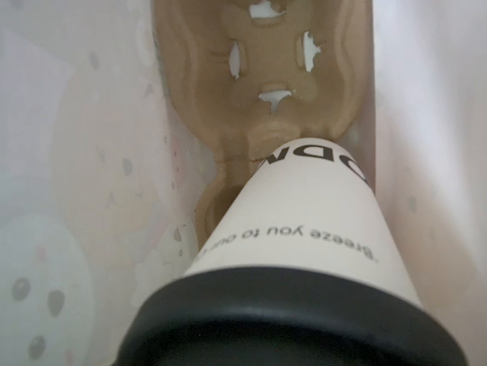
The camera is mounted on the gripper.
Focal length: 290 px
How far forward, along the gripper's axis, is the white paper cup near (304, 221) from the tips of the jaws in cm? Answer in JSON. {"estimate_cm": 0.8}
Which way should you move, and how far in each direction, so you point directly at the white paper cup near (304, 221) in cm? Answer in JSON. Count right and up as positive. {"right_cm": 0.5, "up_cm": 4.1}
